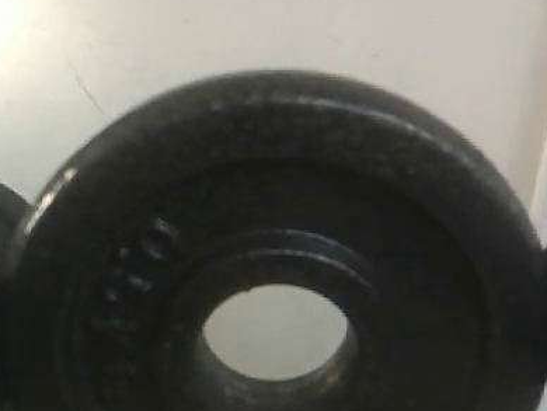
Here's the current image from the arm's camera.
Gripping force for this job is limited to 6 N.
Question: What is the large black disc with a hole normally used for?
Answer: Adding weight to a barbell or dumbbell

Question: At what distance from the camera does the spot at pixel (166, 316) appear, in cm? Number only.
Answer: 9.9

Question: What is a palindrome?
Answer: A palindrome is a word or phrase that reads the same forwards and backwards.

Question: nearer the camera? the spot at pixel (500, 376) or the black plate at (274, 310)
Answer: spot at pixel (500, 376)

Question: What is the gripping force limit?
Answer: 6 N

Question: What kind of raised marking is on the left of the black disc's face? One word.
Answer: Lettering

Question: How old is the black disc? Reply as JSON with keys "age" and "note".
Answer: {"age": null, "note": "can't tell from the photo"}

